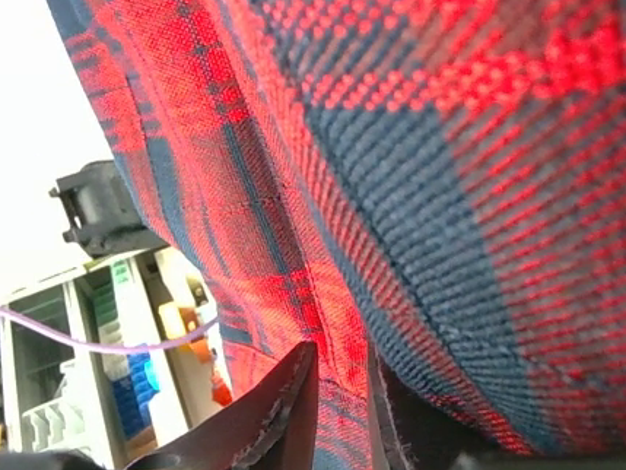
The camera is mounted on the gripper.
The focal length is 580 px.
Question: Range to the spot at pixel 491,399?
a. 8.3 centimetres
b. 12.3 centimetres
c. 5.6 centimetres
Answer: a

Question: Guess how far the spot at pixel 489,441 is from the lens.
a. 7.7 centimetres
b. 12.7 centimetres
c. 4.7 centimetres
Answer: a

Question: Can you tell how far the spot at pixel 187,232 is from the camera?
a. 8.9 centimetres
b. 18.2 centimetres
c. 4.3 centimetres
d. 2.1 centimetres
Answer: b

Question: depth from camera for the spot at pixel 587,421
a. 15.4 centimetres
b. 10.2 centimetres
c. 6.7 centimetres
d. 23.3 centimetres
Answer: c

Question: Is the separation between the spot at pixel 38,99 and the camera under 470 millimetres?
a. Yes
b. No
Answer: b

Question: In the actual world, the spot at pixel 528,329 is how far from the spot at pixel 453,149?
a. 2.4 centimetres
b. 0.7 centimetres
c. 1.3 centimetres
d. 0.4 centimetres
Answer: a

